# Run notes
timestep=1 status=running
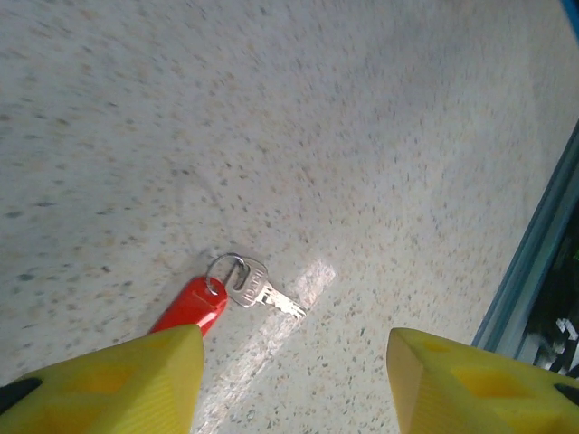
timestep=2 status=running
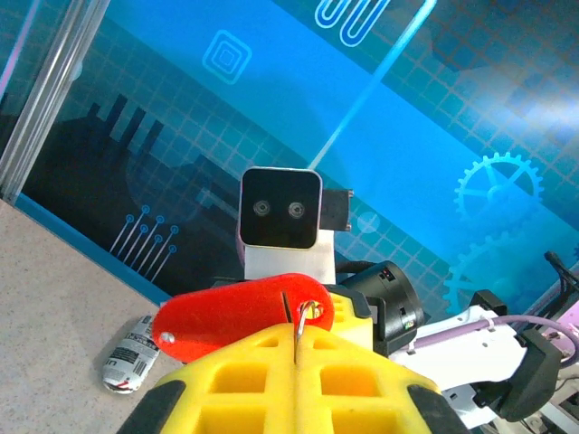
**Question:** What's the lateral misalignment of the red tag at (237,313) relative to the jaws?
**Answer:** left by 17mm

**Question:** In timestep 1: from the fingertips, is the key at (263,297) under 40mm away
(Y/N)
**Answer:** N

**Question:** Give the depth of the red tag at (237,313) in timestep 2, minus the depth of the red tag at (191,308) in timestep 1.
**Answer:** -66mm

